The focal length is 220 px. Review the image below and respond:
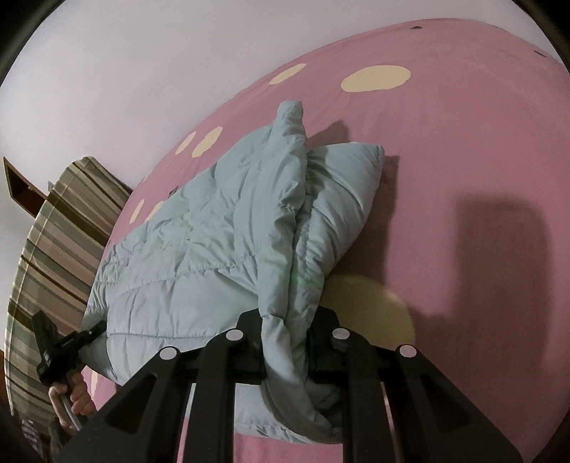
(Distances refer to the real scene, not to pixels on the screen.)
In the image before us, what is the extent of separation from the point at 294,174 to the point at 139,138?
94.1 cm

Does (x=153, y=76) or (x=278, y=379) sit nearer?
(x=278, y=379)

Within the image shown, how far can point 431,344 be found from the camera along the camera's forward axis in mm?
80

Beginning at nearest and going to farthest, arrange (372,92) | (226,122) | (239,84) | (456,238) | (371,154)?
(456,238) < (371,154) < (372,92) < (226,122) < (239,84)

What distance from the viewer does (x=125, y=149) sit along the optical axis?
0.739m

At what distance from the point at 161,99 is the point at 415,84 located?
783 millimetres

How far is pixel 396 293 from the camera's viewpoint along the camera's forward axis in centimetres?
10.4

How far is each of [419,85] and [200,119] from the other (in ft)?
2.339

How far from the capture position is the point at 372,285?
0.374 feet

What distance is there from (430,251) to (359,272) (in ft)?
0.147

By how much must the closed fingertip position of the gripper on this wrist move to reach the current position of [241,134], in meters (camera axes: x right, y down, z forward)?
(-0.076, -0.217, 0.210)

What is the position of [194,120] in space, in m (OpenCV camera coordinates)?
(-0.328, -0.430, 0.651)

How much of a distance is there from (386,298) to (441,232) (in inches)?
2.03

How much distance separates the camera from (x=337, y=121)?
0.209 m

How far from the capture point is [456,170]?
0.110 m

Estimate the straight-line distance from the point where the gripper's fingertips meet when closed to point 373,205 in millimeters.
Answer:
85

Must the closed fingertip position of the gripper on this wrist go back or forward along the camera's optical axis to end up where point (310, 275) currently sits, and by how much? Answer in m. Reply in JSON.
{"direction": "back", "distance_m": 0.032}

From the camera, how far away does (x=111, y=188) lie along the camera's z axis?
0.886 metres

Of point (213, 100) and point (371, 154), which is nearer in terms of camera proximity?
point (371, 154)

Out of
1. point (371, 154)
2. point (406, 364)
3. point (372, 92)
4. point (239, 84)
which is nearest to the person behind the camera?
point (406, 364)

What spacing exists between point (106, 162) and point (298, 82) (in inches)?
42.51

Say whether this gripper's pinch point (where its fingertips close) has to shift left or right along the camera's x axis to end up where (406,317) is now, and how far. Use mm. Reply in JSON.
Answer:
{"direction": "right", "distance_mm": 62}

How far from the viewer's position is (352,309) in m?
0.114

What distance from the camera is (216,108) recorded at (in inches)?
24.17

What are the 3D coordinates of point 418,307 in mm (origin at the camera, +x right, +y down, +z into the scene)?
(70, 36, 94)

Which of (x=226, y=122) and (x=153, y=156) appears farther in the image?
(x=153, y=156)

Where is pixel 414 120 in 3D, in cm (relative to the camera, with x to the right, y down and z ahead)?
(11.9, -10.9, 15.0)
